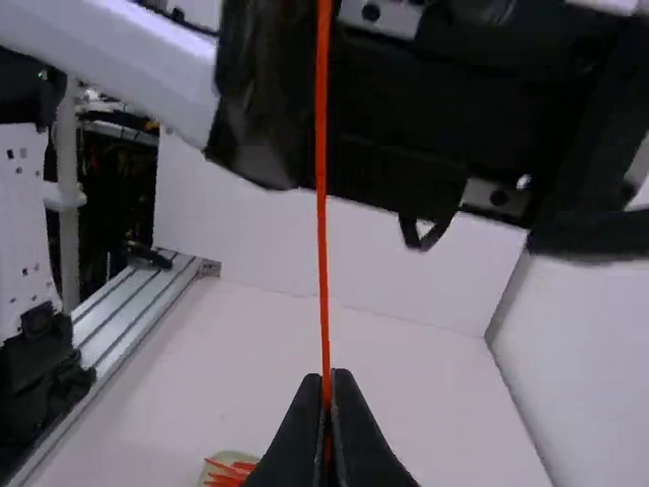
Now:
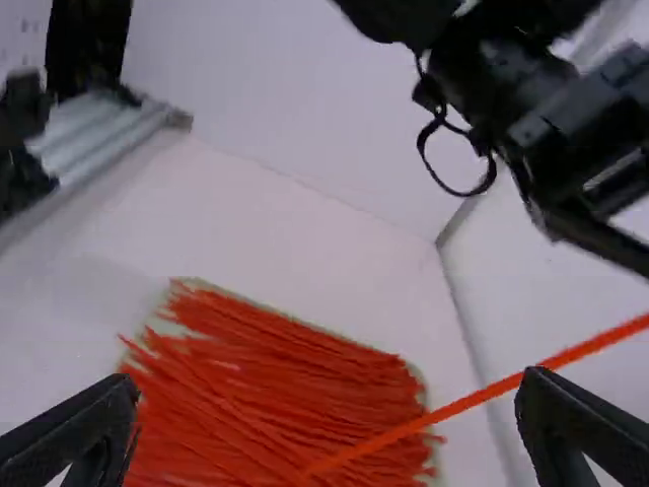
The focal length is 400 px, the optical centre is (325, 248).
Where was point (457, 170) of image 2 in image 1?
[488, 260]
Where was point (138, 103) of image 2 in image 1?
[169, 265]
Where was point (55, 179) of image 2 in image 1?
[92, 370]
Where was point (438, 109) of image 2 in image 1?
moved
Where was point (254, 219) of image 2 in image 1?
[288, 358]
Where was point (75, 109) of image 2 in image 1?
[114, 286]
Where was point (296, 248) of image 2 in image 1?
hidden
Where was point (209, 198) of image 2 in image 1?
[242, 345]
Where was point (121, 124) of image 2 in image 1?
[155, 289]
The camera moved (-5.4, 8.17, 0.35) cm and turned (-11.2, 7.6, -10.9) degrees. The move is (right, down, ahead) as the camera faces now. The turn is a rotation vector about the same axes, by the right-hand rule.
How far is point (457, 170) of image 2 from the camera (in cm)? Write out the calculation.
Same point in image 1: (488, 260)
Lens distortion: small
With the camera's turn undone = (488, 260) rotated by (11.2, -7.6, 10.9) degrees = (432, 208)
Shift in y = 208 - 170 = 38 px
Pixels from centre = 208 - 248 = -40 px
Depth = (focal length * move down - pixels from centre * move ahead) / shift = (400 * 8.17 - (-40) * 0.35) / 38 = (3268 - (-14)) / 38 = 3282 / 38 = 86.4 cm
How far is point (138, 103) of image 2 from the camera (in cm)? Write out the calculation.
Same point in image 1: (169, 265)
Lens distortion: small
With the camera's turn undone = (169, 265) rotated by (11.2, -7.6, 10.9) degrees = (108, 147)
Shift in y = 147 - 103 = 44 px
Pixels from centre = 147 - 248 = -101 px
Depth = (focal length * move down - pixels from centre * move ahead) / shift = (400 * 8.17 - (-101) * 0.35) / 44 = (3268 - (-35.35)) / 44 = 3303.35 / 44 = 75.1 cm
